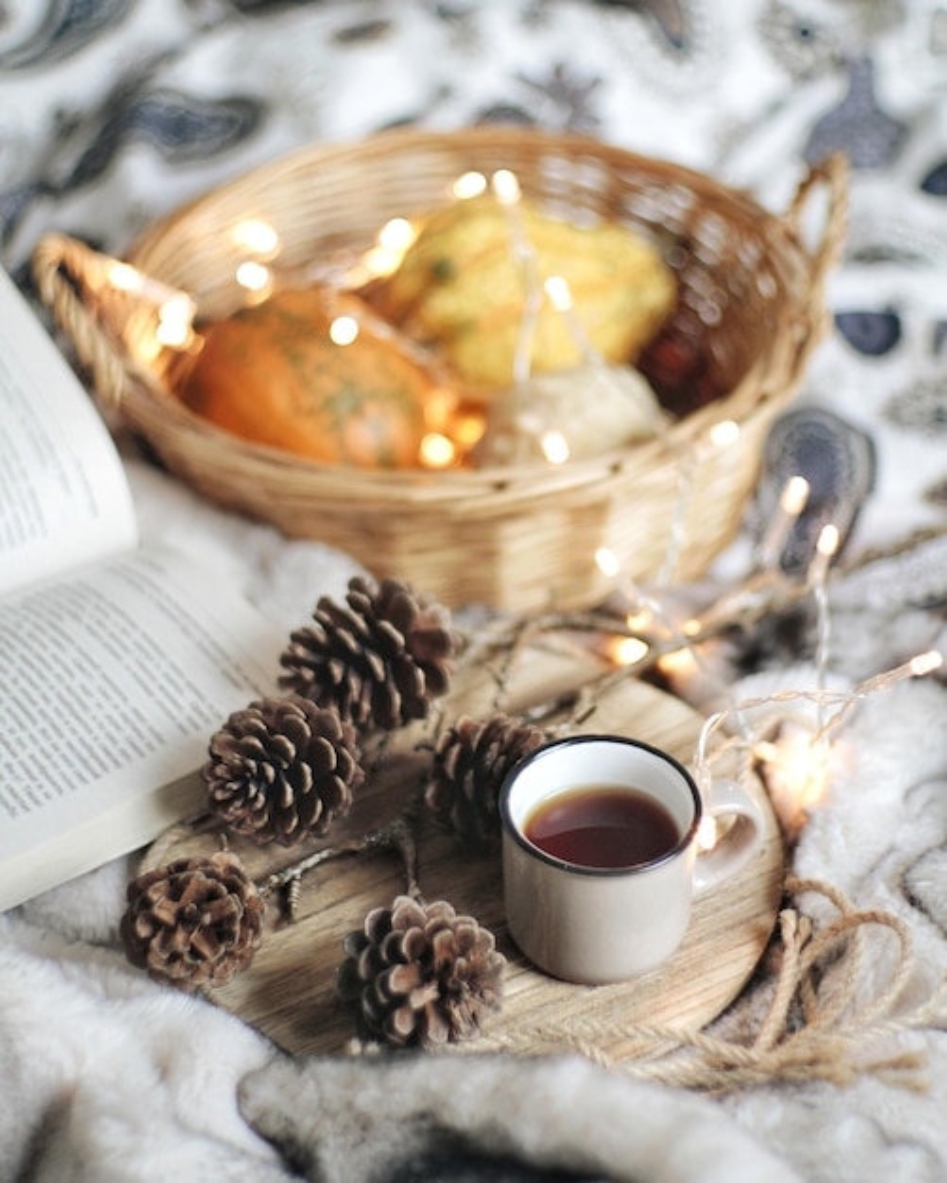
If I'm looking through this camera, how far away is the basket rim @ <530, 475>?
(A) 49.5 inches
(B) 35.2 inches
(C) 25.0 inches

(B)

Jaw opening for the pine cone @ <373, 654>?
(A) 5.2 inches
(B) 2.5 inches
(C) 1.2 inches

(B)

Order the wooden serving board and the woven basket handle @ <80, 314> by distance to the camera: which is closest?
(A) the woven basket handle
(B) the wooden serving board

(B)

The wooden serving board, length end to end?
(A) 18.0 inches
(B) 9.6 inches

(B)

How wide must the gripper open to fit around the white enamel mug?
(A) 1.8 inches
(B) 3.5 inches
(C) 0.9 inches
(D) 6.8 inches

(B)

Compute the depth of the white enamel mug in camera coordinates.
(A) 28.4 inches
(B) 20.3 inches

(A)

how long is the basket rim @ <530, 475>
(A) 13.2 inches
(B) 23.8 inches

(A)

